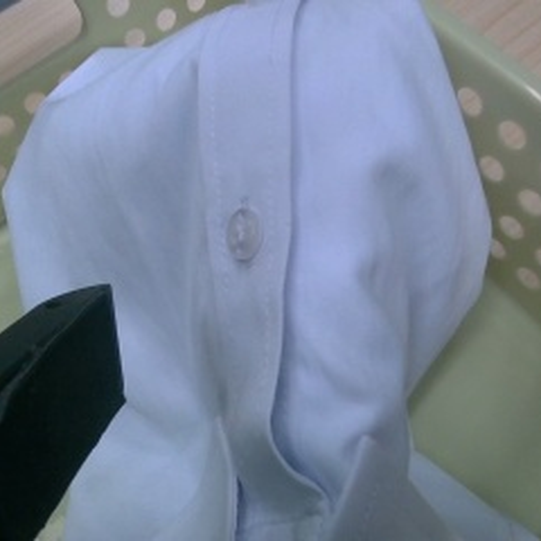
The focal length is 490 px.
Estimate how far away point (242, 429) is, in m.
0.099
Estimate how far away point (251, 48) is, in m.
0.113
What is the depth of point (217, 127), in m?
0.113
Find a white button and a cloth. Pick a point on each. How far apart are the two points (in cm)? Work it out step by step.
White button: pixel (244, 233), depth ≈ 10.4 cm
Cloth: pixel (244, 183), depth ≈ 10.6 cm
Difference in the image plane ≈ 1.1 cm
Depth difference = 10.6 − 10.4 = 0.2 cm
Total distance = √(difference in the image plane² + depth difference²) = √(1.1² + 0.2²) = 1.1 cm
